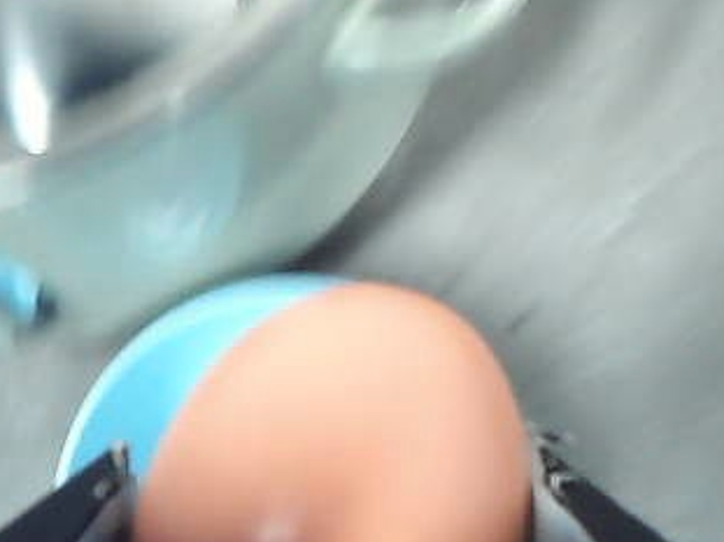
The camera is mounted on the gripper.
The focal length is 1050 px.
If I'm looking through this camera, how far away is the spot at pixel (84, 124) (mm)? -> It's 217 mm away.
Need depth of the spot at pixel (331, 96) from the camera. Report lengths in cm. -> 24.9 cm from the camera.
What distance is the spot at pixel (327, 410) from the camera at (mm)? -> Depth: 113 mm.
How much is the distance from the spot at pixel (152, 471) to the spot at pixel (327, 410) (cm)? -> Just about 2.3 cm.
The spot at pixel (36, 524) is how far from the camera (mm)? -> The depth is 104 mm.
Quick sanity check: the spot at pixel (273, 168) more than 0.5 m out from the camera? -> No.
